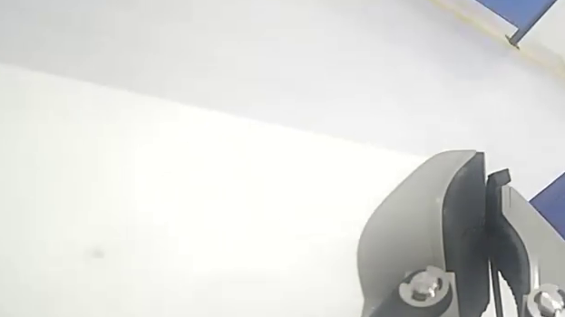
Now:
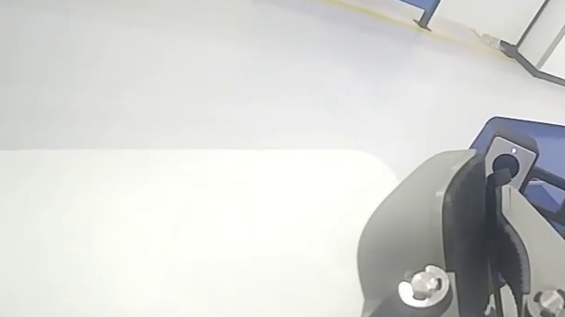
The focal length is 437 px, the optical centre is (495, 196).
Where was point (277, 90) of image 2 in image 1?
[366, 73]
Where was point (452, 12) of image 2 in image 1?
[544, 36]
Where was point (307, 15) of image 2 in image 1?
[409, 10]
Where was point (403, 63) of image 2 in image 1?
[485, 74]
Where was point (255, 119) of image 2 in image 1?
[340, 96]
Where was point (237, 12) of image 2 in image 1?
out of view
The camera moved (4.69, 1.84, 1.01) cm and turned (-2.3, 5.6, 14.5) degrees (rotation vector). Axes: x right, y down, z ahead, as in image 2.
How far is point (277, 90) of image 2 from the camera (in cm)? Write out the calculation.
In image 1: (366, 73)
Lens distortion: small
Corrected for the turn = (366, 73) rotated by (2.3, -5.6, -14.5) degrees = (286, 93)
Parallax in x = 286 - 277 = 9 px, too small to triangulate
Depth: about 199.5 cm
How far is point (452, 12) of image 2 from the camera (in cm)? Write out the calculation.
In image 1: (544, 36)
Lens distortion: small
Corrected for the turn = (544, 36) rotated by (2.3, -5.6, -14.5) degrees = (458, 14)
Parallax in x = 458 - 452 = 6 px, too small to triangulate
Depth: about 398.8 cm
